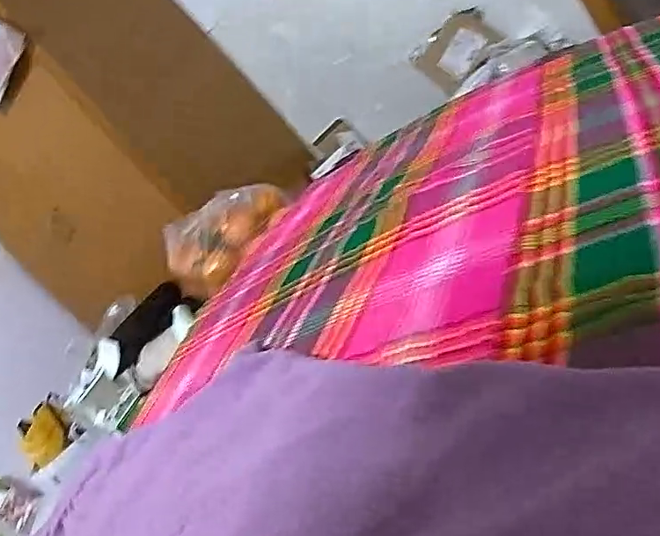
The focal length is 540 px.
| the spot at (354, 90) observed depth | 1586mm |
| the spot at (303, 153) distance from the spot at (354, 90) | 271mm |
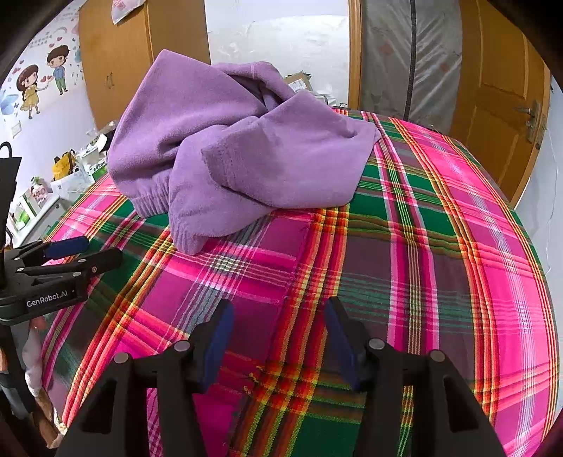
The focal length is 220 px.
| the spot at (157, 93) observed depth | 143mm |
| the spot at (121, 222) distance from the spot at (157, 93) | 146mm |
